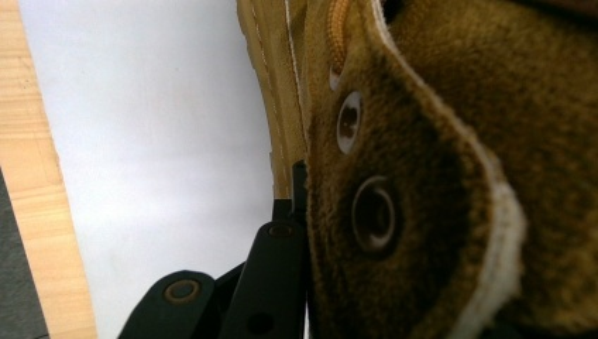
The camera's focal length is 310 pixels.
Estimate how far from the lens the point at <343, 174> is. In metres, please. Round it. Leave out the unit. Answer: 0.08
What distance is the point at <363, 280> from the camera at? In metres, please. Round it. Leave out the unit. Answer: 0.07
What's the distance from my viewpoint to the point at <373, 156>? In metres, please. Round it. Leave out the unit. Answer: 0.07
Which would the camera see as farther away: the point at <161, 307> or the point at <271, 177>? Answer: point at <271, 177>
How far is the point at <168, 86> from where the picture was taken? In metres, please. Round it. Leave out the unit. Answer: 0.21
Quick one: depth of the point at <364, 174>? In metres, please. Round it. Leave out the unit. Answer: 0.07
